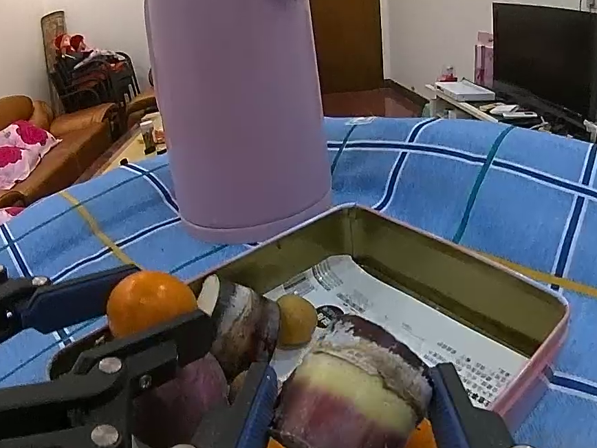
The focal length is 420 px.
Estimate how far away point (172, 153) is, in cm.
30.7
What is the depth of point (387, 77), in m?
4.131
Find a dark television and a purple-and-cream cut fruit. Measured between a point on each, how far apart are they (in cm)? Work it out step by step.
Dark television: pixel (544, 49), depth ~ 153.2 cm
Purple-and-cream cut fruit: pixel (353, 400), depth ~ 9.5 cm
Difference in the image plane ~ 129.1 cm
Depth difference = 153.2 - 9.5 = 143.7 cm
Distance = sqrt(difference in the image plane**2 + depth difference**2) = sqrt(129.1**2 + 143.7**2) = 193.2 cm
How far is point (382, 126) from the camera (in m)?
0.393
